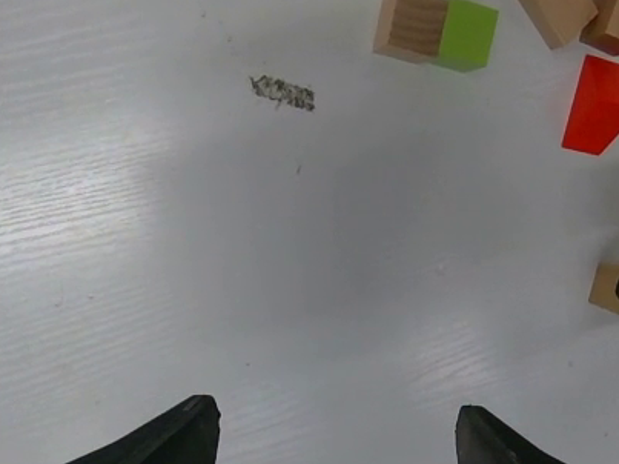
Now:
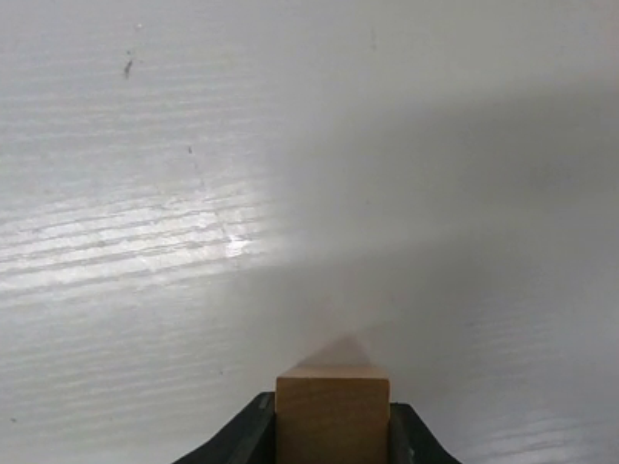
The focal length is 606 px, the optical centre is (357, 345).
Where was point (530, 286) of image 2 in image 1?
[508, 254]
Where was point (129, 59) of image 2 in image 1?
[299, 164]
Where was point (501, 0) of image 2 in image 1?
[483, 110]
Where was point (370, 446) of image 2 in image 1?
moved
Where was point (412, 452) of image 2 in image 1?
on the gripper
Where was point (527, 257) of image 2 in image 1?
[505, 239]
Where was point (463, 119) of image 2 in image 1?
[469, 173]
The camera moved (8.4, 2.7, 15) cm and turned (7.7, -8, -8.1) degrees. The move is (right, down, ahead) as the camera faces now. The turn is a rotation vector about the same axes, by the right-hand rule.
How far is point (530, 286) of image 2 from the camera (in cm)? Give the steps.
In image 1: (508, 254)
Lens distortion: small
Without the rotation = (508, 254) rotated by (-7.7, 8, 8.1) degrees = (606, 363)
Parallax in y = 363 − 286 = 77 px
Pixels from centre = 363 − 345 = 18 px
Depth = (focal length × move down − pixels from centre × move ahead) / parallax = (606 × 2.7 − 18 × 15) / 77 = (1636.2 − 270) / 77 = 1366.2 / 77 = 17.7 cm
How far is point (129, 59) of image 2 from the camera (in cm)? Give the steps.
In image 1: (299, 164)
Lens distortion: small
Without the rotation = (299, 164) rotated by (-7.7, 8, 8.1) degrees = (404, 250)
Parallax in x = 404 − 129 = 275 px
Pixels from centre = 404 − 357 = 47 px
Depth = (focal length × move right − pixels from centre × move ahead) / parallax = (606 × 8.4 − 47 × 15) / 275 = (5090.4 − 705) / 275 = 4385.4 / 275 = 15.9 cm
